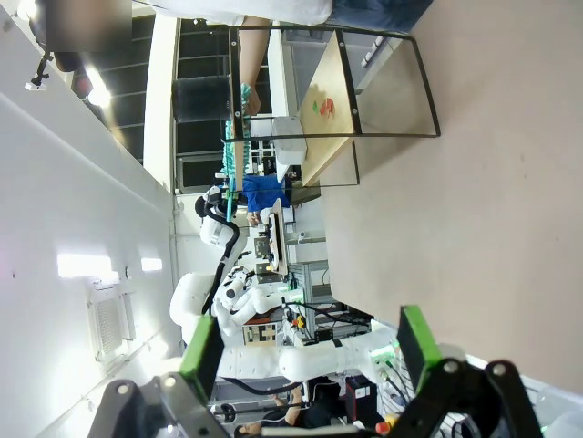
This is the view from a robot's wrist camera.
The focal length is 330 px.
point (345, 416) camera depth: 2.31 m.
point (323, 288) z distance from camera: 2.71 m.
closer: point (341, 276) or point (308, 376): Point (308, 376).
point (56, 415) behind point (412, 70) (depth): 0.97 m.
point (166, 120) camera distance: 5.41 m.
